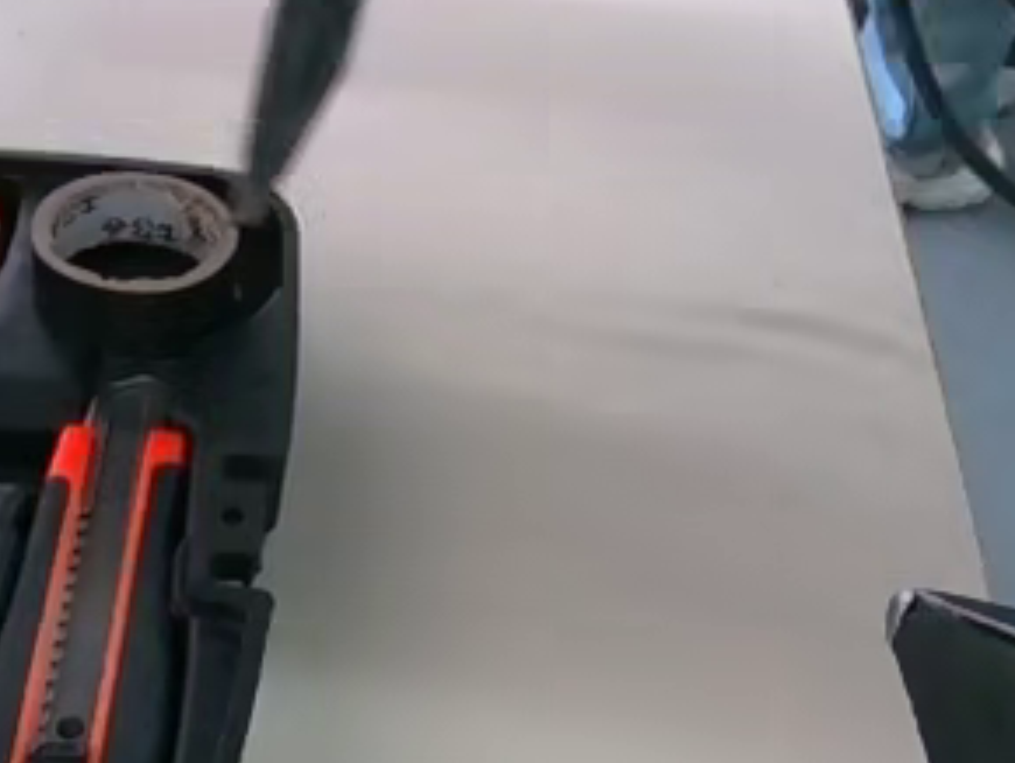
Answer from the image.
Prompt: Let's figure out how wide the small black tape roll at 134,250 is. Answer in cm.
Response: 4.7

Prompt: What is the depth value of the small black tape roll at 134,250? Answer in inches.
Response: 13.6

